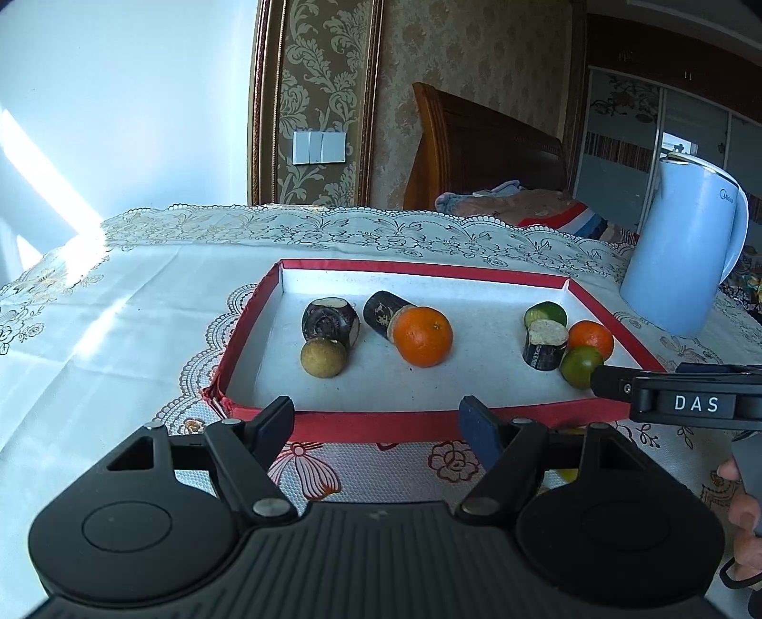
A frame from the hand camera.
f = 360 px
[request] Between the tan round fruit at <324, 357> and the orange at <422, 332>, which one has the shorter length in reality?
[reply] tan round fruit
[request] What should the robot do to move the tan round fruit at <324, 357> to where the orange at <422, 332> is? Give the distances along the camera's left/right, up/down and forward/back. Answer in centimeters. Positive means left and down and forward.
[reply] [-6.4, -1.6, 1.9]
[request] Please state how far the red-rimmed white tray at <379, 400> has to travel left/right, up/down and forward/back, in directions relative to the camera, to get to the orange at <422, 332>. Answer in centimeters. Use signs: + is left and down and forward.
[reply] [-2.9, -4.4, 1.6]
